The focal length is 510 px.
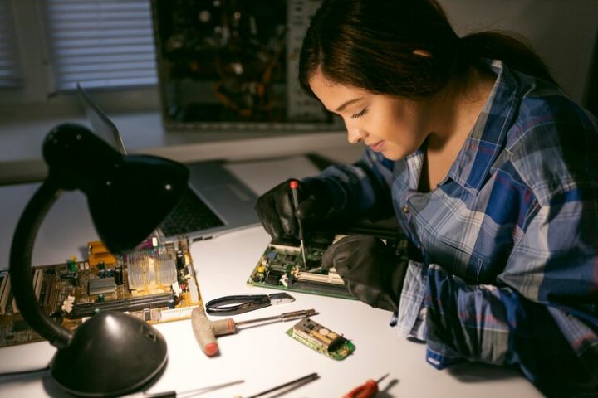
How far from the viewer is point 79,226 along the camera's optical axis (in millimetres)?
1386

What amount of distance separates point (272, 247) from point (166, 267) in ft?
0.81

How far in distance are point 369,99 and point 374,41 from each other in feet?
0.37

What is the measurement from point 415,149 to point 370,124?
172mm

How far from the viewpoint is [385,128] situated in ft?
3.44

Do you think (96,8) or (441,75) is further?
(96,8)

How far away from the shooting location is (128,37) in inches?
88.5

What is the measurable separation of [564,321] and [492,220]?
0.72 ft

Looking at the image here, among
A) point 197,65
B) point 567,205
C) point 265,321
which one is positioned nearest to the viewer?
point 567,205

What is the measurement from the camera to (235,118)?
2.05 m

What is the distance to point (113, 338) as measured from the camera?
83 centimetres

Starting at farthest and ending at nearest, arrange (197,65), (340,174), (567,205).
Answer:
(197,65) > (340,174) > (567,205)

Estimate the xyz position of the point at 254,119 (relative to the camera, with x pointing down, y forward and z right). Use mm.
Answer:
(-314, 2035, -176)

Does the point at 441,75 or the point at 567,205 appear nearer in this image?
the point at 567,205

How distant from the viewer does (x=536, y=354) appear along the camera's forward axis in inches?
34.0

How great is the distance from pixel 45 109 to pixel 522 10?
187 centimetres

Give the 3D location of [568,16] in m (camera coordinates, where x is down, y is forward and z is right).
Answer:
(-0.57, 1.61, 0.84)

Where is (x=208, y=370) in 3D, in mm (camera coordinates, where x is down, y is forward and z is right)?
(290, 868, -154)

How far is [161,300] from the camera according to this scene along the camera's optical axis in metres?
1.01

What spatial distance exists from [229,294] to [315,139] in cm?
105

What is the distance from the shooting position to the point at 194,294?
1.05 meters

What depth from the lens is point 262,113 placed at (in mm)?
2043

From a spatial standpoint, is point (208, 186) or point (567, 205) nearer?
point (567, 205)
